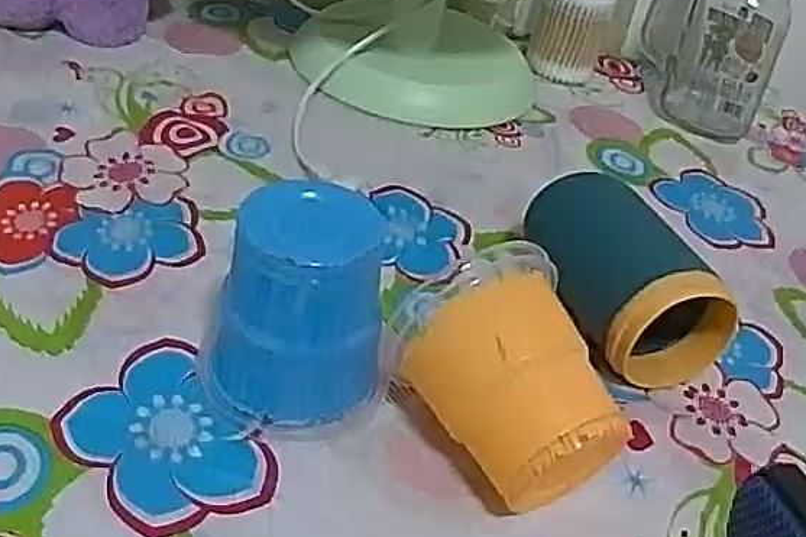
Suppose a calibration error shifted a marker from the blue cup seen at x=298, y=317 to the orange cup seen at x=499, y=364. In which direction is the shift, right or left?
right
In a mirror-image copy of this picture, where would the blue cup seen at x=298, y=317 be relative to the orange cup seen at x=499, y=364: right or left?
right
